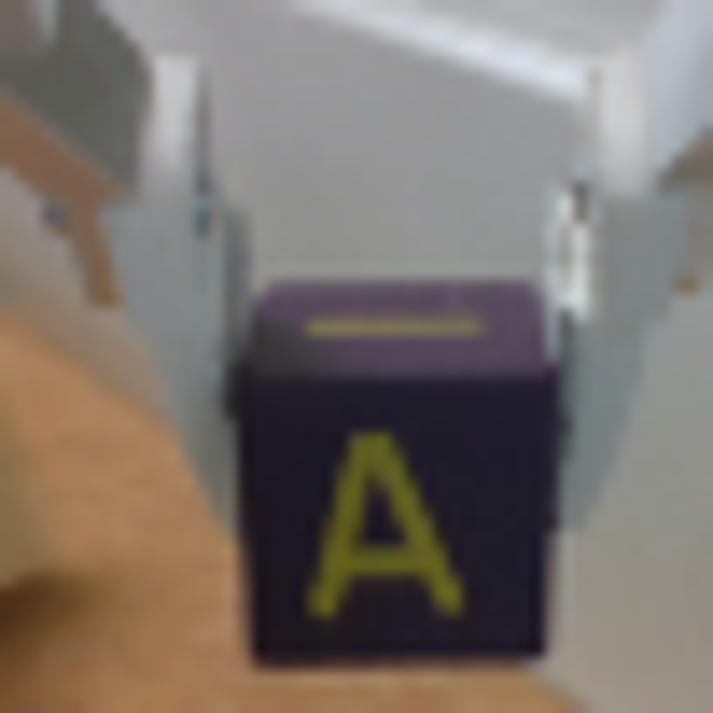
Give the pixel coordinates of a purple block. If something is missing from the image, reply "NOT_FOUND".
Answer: [398, 496]
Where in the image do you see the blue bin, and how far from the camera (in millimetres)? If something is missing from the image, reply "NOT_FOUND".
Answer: NOT_FOUND
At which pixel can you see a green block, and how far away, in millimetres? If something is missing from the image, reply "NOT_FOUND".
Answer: NOT_FOUND
